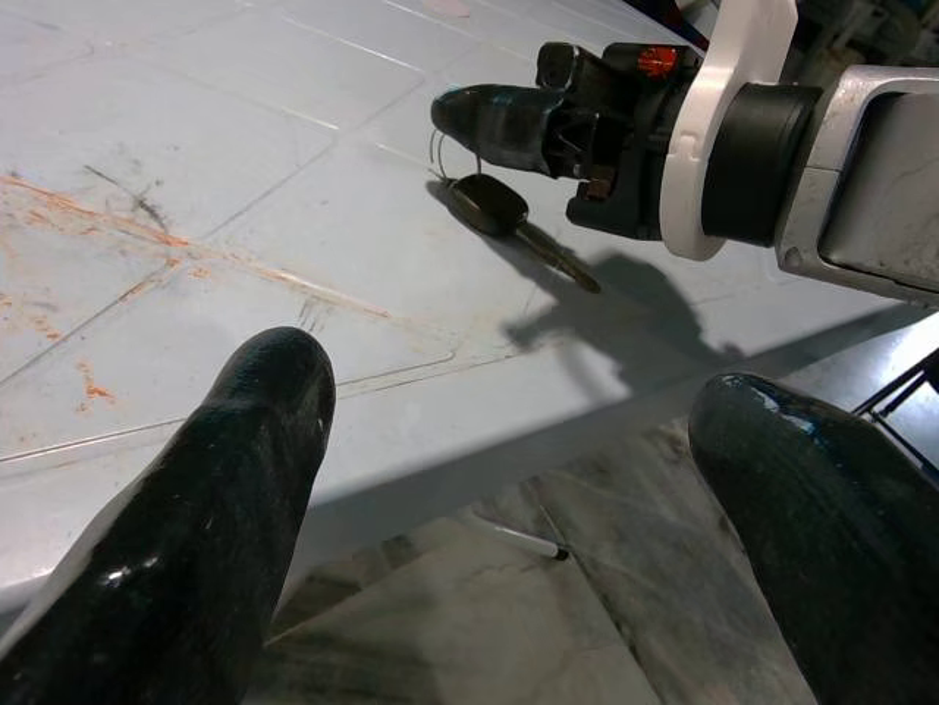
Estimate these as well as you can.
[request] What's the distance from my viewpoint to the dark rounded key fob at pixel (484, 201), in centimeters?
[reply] About 25.0 cm.
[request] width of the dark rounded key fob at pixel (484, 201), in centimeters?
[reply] About 3.3 cm.
